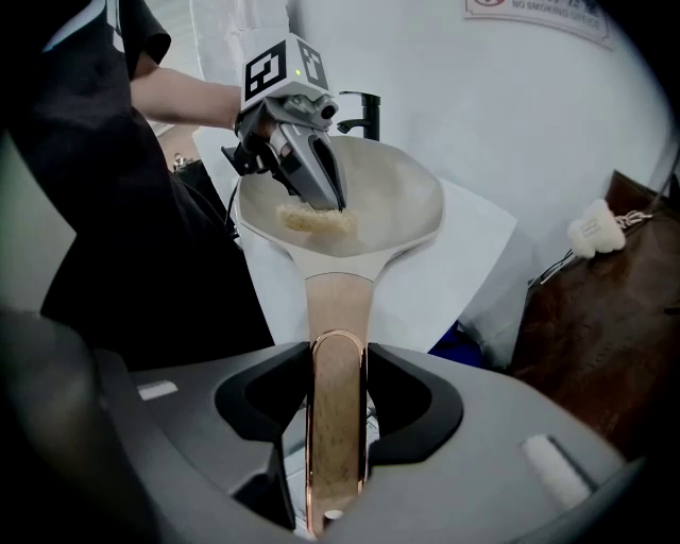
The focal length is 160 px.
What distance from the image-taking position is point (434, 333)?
0.399 ft

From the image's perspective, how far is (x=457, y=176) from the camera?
0.28m

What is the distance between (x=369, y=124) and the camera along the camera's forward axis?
0.30m

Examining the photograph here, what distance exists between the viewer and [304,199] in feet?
0.52

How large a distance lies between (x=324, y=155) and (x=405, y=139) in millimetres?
319

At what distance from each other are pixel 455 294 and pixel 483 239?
11.2cm

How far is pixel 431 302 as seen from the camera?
0.14 meters

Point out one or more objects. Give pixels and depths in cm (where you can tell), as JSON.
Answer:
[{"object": "sponge", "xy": [313, 220], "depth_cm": 16.3}, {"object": "pan", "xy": [393, 192]}]

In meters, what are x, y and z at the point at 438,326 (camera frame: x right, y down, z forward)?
(0.086, 0.052, 0.124)

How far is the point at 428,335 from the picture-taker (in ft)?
0.40

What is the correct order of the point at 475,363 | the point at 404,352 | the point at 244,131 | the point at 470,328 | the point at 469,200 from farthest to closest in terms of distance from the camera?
the point at 470,328
the point at 475,363
the point at 469,200
the point at 244,131
the point at 404,352

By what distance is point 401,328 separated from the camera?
129 millimetres

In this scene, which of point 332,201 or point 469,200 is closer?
point 332,201

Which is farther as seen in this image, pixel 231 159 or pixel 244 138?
pixel 231 159

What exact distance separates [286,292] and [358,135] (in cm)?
55.5

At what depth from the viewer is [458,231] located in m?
0.19

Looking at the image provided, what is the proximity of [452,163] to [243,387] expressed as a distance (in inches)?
17.97

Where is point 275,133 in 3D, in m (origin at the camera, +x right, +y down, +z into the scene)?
(-0.060, -0.125, 0.117)
